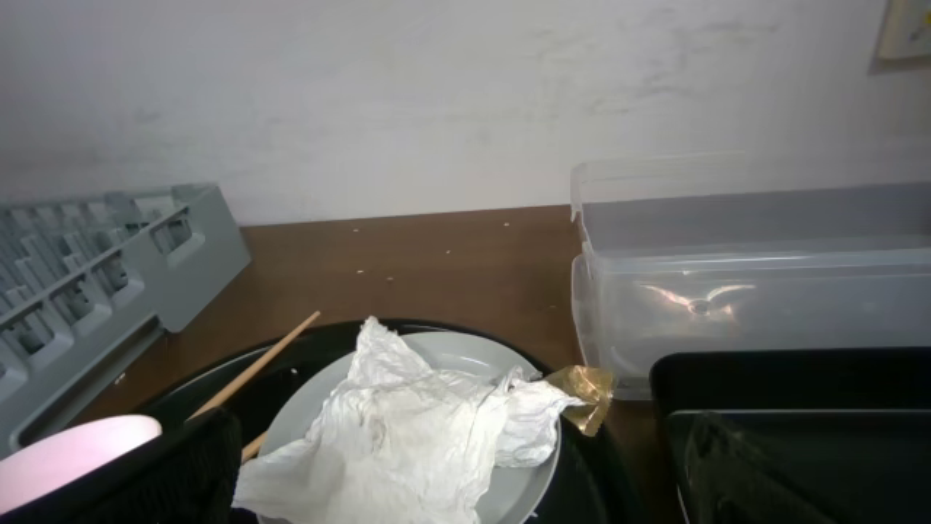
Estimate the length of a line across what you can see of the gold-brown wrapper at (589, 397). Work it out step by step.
Physical size: about 3.6 cm
Edges: (574, 366), (602, 424)
Size in the image = sqrt((602 - 574)^2 + (424 - 366)^2) = 64 px
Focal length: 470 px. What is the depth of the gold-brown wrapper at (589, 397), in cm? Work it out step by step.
Depth = focal length * physical size / size in the image = 470 * 3.6 / 64 = 26.4 cm
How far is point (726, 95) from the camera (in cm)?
52.6
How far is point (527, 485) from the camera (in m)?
0.263
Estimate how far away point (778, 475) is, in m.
0.068
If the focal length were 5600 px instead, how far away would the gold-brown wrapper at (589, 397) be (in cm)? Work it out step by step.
Depth = focal length * physical size / size in the image = 5600 * 3.6 / 64 = 315.0 cm
